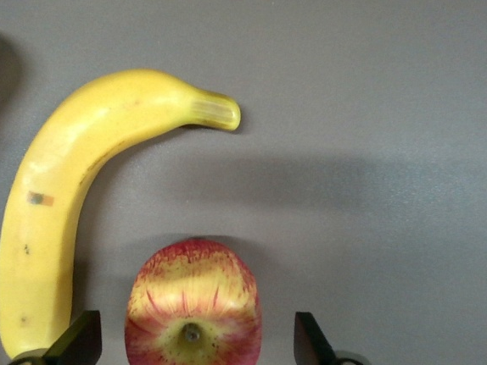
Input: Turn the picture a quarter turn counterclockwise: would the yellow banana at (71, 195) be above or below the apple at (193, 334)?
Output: Below
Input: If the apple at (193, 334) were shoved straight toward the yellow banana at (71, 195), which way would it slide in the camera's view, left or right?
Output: Left
